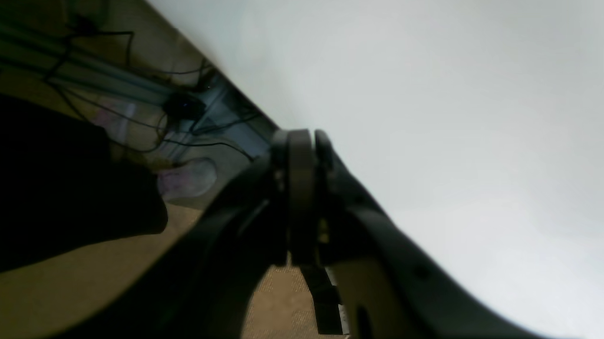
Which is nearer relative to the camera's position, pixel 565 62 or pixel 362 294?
pixel 362 294

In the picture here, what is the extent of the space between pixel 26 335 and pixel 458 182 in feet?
4.641

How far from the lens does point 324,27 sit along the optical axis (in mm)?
167

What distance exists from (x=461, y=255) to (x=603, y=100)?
0.335ft

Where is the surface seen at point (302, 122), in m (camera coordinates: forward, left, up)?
(0.170, 0.000, 0.025)

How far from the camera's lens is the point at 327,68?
0.552 ft

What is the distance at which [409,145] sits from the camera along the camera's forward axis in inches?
6.55

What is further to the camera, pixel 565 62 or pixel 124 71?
pixel 124 71

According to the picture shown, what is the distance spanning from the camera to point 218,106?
0.849m

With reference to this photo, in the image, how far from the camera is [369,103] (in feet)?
0.548

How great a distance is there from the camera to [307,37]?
0.168 m

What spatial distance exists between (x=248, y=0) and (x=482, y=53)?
123 mm

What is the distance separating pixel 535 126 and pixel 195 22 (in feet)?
0.605

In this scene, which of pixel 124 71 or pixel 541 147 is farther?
pixel 124 71

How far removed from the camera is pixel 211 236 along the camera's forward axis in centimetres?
7.2

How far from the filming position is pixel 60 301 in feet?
3.284

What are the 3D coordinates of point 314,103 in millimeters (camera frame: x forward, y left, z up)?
(170, -7, 35)
